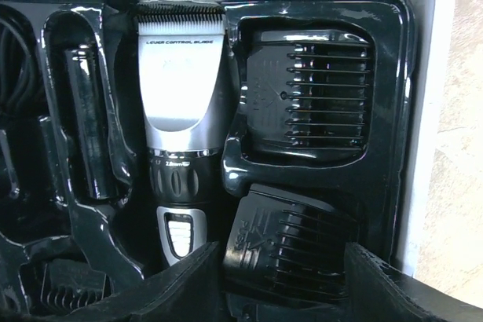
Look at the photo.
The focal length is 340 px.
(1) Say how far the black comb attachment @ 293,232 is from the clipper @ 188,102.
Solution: Around 69mm, point to point.
